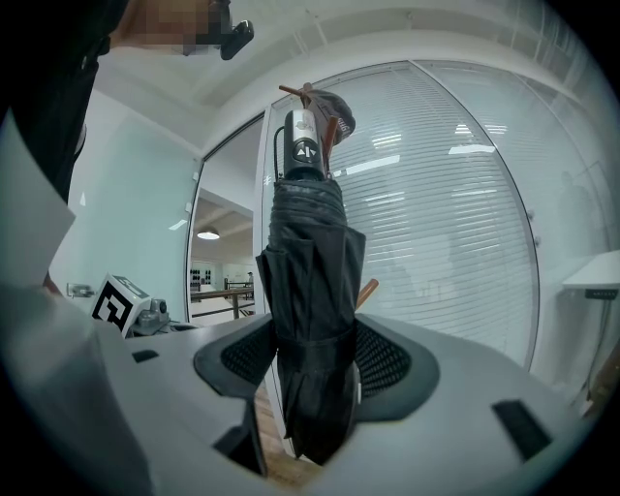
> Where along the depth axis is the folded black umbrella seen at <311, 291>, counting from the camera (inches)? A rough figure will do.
3in
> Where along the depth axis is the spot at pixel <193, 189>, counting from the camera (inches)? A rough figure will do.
44in
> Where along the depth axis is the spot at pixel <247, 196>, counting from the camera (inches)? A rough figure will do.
78in
